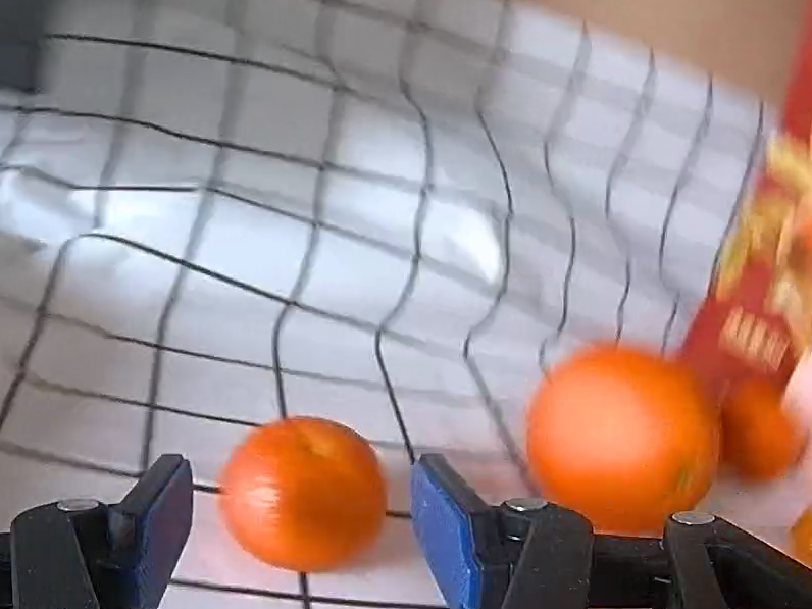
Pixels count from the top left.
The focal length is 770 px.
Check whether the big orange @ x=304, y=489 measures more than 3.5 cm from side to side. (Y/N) Y
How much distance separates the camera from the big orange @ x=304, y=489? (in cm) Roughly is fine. I'd say 20 cm.
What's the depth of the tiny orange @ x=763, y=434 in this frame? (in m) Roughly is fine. Roughly 0.31 m.
